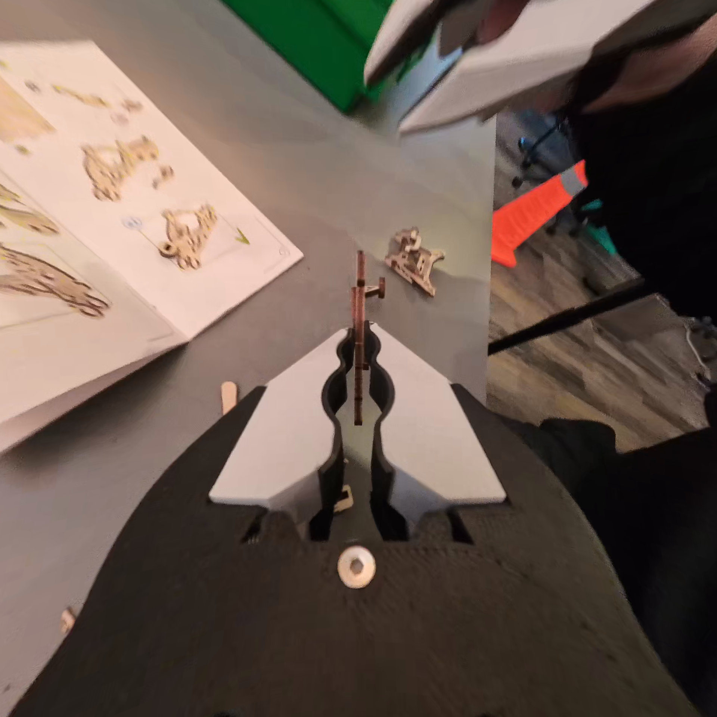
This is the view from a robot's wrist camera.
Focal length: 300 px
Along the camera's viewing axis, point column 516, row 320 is 161 centimetres out.
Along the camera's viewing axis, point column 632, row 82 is 15 centimetres out.
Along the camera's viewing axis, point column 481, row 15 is 13 centimetres out.
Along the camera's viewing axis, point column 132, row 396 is 13 centimetres out.
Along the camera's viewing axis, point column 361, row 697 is 4 centimetres out.
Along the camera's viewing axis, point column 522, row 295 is 173 centimetres out.
